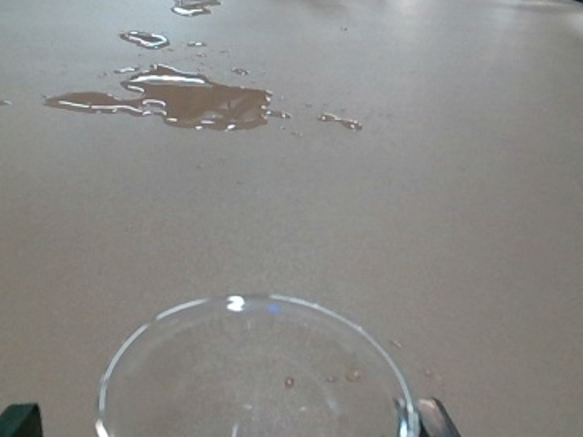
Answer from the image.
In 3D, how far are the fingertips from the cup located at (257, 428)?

About 1.1 cm.

